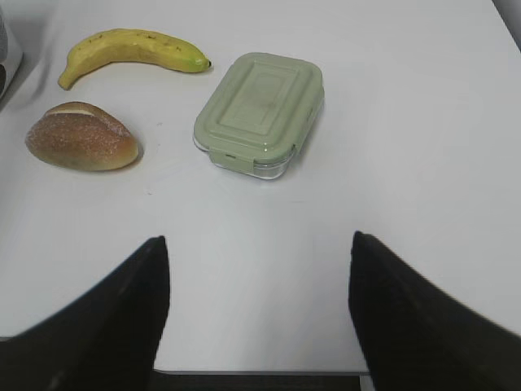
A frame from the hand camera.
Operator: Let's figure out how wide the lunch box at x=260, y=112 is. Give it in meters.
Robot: about 0.106 meters
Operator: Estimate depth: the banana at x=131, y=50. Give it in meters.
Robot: about 0.516 meters
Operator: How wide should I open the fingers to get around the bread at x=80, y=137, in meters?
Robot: about 0.070 meters
